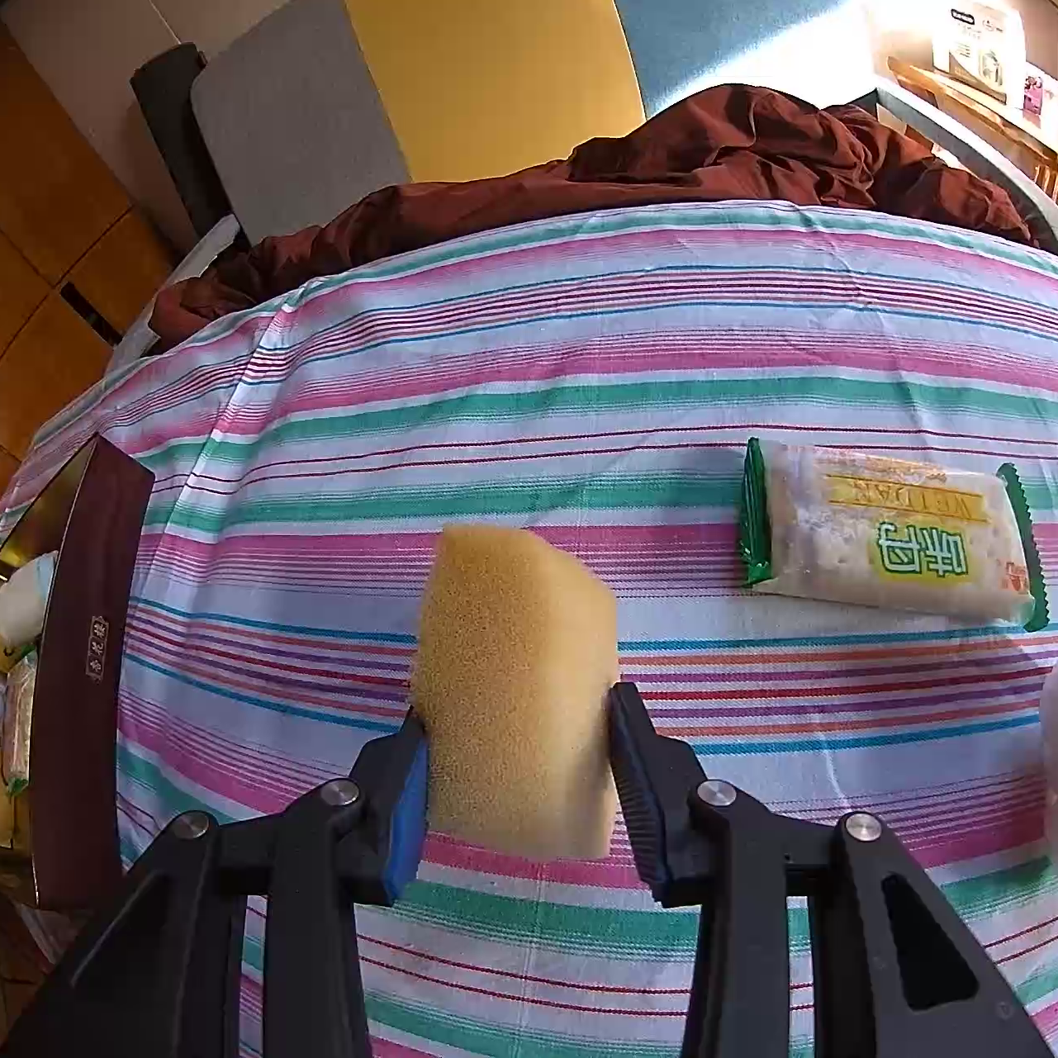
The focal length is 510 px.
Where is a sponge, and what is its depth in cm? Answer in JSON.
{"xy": [516, 664], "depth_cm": 9.5}
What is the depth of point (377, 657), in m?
0.166
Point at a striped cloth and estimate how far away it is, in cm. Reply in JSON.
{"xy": [576, 377], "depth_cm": 19.6}
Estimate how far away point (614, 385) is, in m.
0.190
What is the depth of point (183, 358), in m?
0.332
